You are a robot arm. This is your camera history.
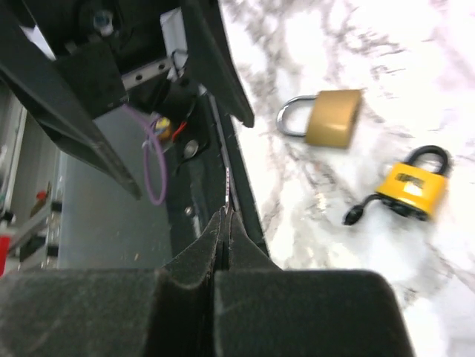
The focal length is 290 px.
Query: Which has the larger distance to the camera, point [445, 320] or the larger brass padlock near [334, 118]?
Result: larger brass padlock near [334, 118]
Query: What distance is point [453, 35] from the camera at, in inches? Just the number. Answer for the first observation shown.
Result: 11.2
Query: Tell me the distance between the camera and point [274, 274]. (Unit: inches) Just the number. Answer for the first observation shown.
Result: 1.3
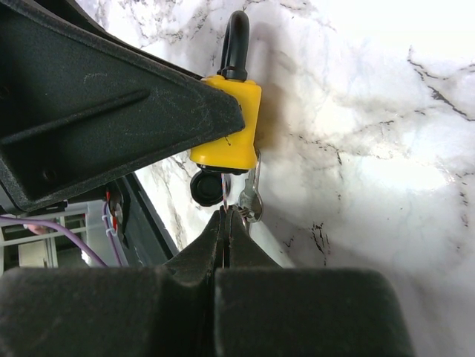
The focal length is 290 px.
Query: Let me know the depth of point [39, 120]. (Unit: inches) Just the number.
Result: 3.9
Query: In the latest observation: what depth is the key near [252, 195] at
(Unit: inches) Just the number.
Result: 6.2
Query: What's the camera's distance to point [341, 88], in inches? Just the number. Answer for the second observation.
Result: 4.2
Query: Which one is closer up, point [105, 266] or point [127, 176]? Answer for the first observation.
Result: point [127, 176]
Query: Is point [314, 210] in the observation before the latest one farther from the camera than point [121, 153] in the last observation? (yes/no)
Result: yes
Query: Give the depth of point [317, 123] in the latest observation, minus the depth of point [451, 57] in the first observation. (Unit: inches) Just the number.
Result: -6.3
